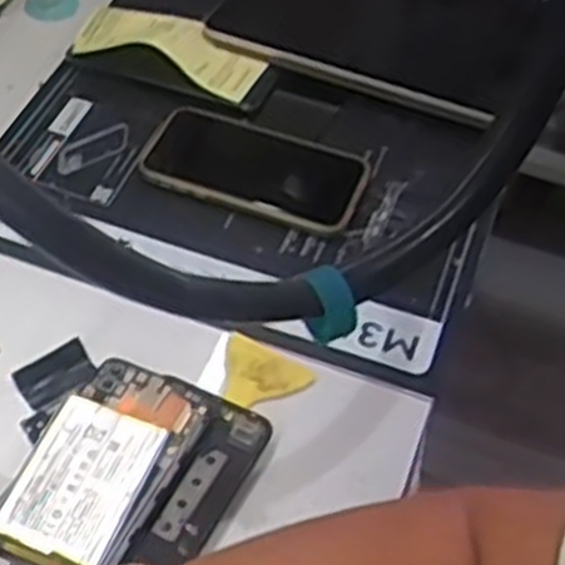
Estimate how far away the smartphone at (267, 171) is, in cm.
68.3
